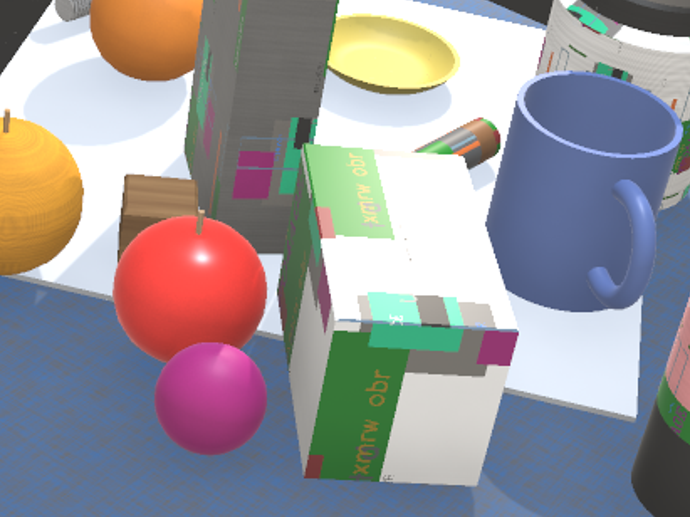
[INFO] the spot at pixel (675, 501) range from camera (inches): 27.3
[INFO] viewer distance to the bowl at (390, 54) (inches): 38.2
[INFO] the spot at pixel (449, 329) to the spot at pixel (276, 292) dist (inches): 5.8
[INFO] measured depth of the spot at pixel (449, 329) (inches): 25.6
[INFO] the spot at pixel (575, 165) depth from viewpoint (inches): 30.1
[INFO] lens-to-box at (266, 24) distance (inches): 28.9
